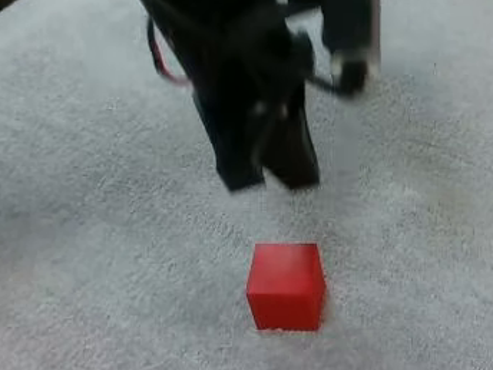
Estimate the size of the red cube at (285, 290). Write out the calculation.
Actual size ≈ 5.2 cm
Opposite edges: (285, 244), (285, 329)
Size in pixels = 329 - 244 = 85 px
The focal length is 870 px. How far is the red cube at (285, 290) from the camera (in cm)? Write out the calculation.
Distance from the camera = focal length · actual size / size in pixels = 870 · 5.2 / 85 = 53.2 cm
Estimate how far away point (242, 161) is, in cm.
47.7
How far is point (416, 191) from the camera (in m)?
0.608
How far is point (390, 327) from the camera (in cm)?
53.5
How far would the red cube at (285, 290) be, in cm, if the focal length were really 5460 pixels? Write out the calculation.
Distance from the camera = focal length · actual size / size in pixels = 5460 · 5.2 / 85 = 334.0 cm
